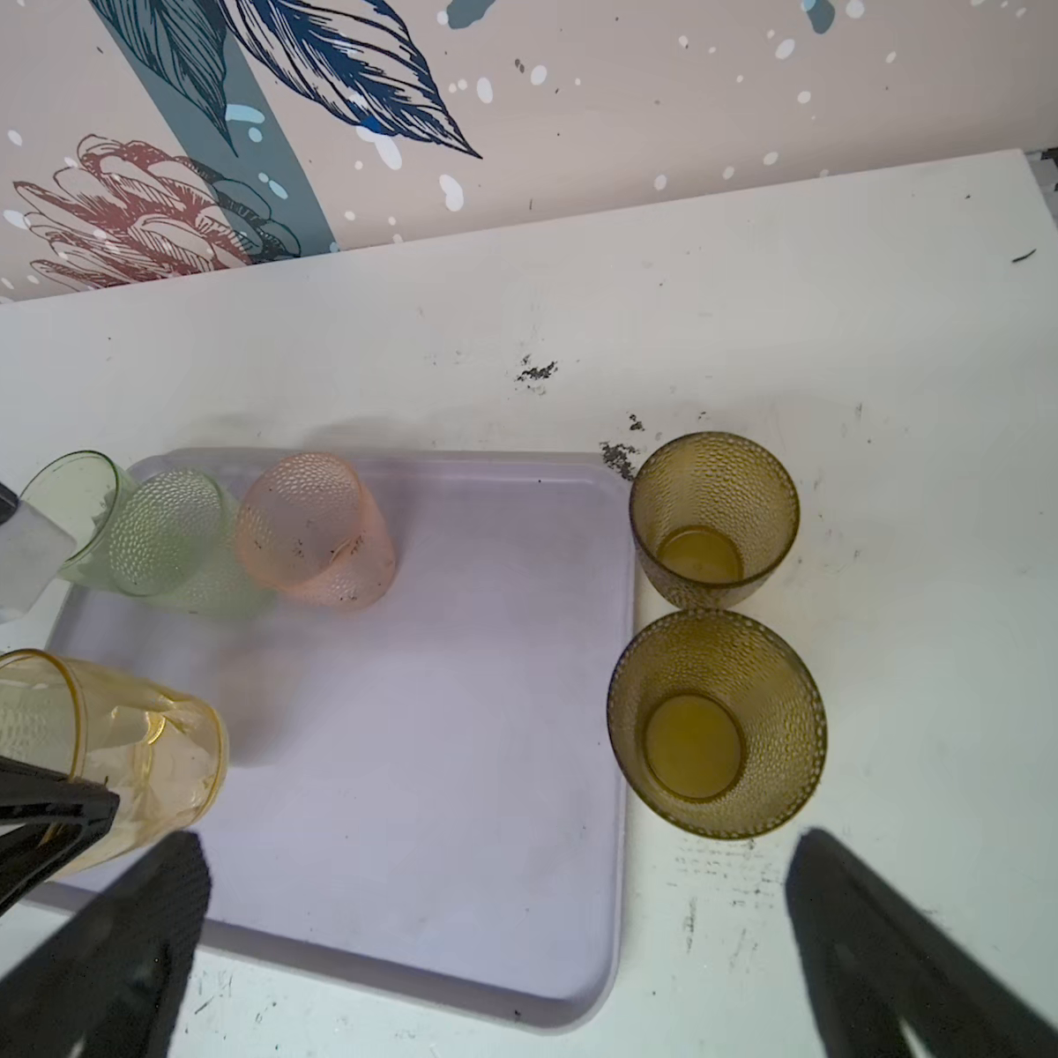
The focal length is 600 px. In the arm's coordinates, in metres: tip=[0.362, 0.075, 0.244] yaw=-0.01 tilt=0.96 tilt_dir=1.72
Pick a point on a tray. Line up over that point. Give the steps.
Tray: at (409, 831)
Where the gripper would land: (599, 850)
Error right in the picture ≈ -0.099 m
Error up in the picture ≈ 0.009 m
Picture right, in the arm's axes = (cos(yaw), sin(yaw)) = (cos(-0.01), sin(-0.01)) = (1.000, -0.010)
Picture up, in the arm's axes = (-sin(yaw), cos(yaw)) = (0.010, 1.000)
Move = error right × picture right + error up × picture up = -0.099 × (1.000, -0.010) + 0.009 × (0.010, 1.000) = (-0.099, 0.010) m
New position = tip + move = (0.362, 0.075) + (-0.099, 0.010) = (0.263, 0.085) m
Distance to move = √((-0.099)² + 0.010²) = 0.100 m
Lined up before moving (within 0.02 m)? 0.100 ≥ 0.02, so no
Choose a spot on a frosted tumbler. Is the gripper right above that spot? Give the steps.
Frosted tumbler: at (33, 711)
Where the gripper would land: (599, 850)
Error right in the picture ≈ -0.245 m
Error up in the picture ≈ 0.056 m
Picture right, in the arm's axes = (cos(yaw), sin(yaw)) = (cos(-0.01), sin(-0.01)) = (1.000, -0.010)
Picture up, in the arm's axes = (-sin(yaw), cos(yaw)) = (0.010, 1.000)
Move = error right × picture right + error up × picture up = -0.245 × (1.000, -0.010) + 0.056 × (0.010, 1.000) = (-0.244, 0.058) m
New position = tip + move = (0.362, 0.075) + (-0.244, 0.058) = (0.118, 0.133) m
Distance to move = √((-0.244)² + 0.058²) = 0.251 m
Lined up (within 0.02 m)? 0.251 ≥ 0.02, so no
